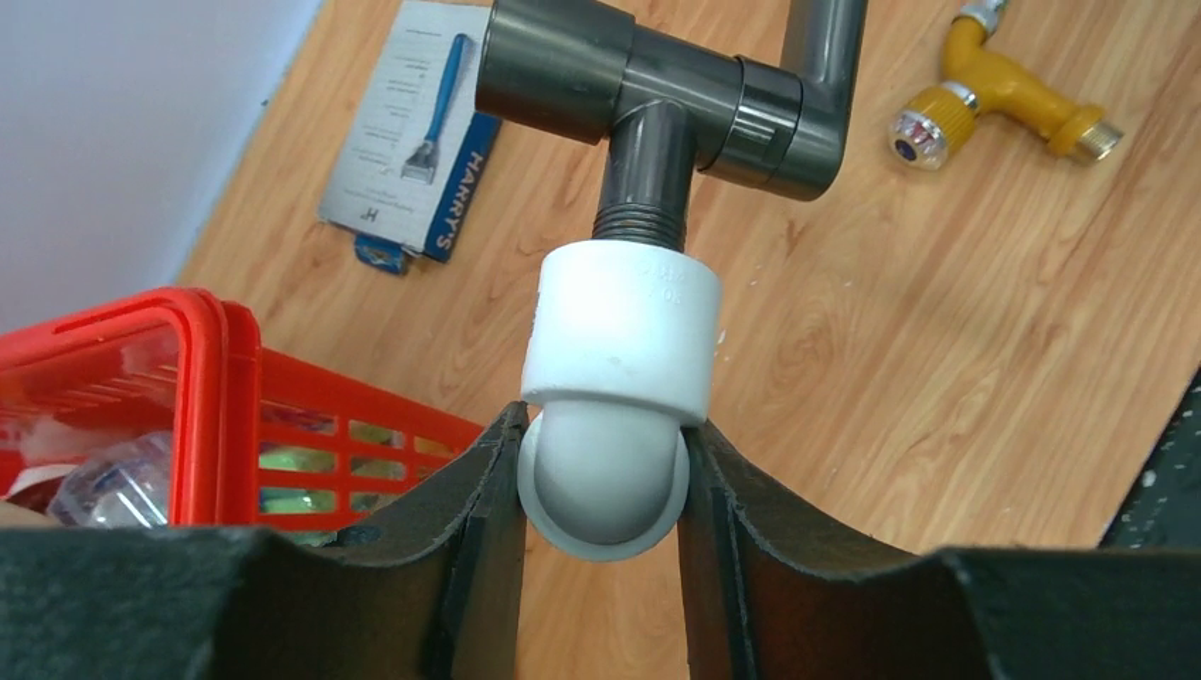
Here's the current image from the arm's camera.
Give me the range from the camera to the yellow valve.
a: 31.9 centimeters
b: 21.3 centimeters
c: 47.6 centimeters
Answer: a
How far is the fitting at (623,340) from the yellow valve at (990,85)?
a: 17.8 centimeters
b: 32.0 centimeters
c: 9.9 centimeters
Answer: b
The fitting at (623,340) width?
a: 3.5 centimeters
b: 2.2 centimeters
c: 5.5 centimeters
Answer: a
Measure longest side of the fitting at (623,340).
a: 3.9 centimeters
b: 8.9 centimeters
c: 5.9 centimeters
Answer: c
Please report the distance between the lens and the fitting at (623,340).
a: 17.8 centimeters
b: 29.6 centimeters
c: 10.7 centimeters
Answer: c
